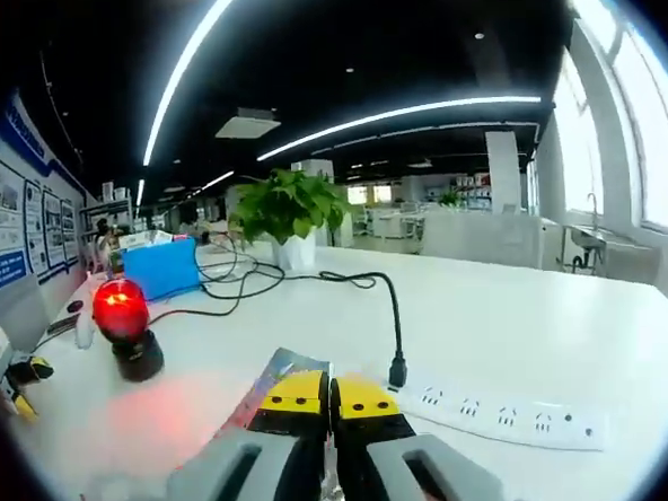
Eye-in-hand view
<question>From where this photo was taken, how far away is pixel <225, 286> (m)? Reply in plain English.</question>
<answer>The depth is 0.606m.</answer>
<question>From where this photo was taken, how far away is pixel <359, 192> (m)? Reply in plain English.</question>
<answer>The depth is 5.344m.</answer>
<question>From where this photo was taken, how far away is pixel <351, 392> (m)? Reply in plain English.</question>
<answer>The depth is 0.087m.</answer>
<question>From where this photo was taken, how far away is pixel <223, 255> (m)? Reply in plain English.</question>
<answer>The depth is 1.038m.</answer>
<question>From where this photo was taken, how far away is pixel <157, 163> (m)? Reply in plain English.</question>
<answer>The depth is 4.175m.</answer>
